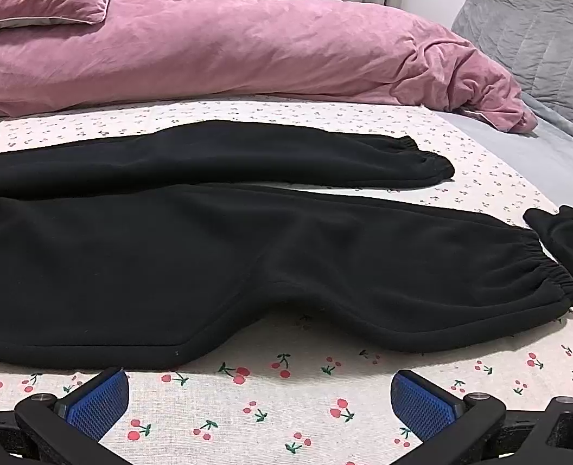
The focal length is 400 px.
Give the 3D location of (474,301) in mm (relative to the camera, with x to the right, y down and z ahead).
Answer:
(147, 50, 285)

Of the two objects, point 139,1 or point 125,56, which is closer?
point 125,56

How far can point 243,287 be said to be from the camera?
9.82 inches

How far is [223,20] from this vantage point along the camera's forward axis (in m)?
0.685

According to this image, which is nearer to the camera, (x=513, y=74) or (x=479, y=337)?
(x=479, y=337)

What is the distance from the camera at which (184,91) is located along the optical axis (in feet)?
2.289

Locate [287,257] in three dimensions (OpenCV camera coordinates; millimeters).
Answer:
(1, 15, 250)

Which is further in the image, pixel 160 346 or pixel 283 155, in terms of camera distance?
pixel 283 155

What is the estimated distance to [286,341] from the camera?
23.8cm

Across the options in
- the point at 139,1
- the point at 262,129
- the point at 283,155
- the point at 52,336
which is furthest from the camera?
the point at 139,1

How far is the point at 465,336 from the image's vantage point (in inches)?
9.32

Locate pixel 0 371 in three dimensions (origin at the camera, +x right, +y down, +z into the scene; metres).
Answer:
(-0.175, 0.081, 0.189)

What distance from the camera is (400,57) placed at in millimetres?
813

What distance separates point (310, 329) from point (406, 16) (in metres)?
0.939

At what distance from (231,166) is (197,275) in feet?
0.540

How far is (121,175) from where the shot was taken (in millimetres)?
371

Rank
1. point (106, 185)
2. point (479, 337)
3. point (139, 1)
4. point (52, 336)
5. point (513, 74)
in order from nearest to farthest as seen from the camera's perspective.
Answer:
point (52, 336), point (479, 337), point (106, 185), point (139, 1), point (513, 74)

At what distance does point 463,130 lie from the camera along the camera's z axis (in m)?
0.752

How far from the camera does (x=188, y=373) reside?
0.211 m

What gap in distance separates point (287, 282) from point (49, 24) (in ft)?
2.400

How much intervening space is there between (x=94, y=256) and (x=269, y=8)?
0.680m

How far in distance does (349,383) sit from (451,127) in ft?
2.228

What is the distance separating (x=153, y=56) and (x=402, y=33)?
0.563 meters
